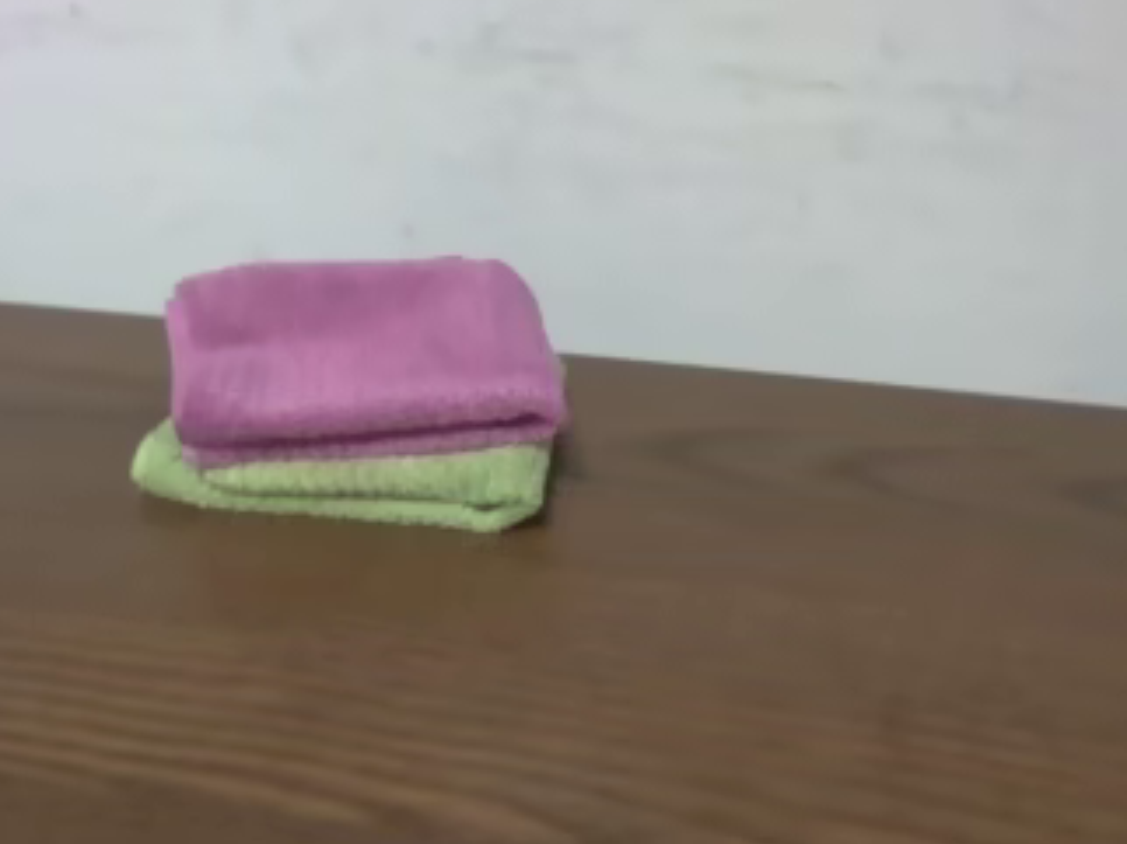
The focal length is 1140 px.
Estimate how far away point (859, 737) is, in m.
0.372
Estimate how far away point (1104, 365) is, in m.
0.631
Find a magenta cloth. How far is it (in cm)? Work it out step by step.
Pixel: (344, 358)
Edge pixels: (172, 369), (546, 345)
Size in pixels = √((546 − 172)² + (369 − 345)²) = 375 px
Real size ≈ 15.1 cm
Depth = focal length × real size ÷ size in pixels = 1140 × 15.1 ÷ 375 = 45.9 cm
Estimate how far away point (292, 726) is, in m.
0.361
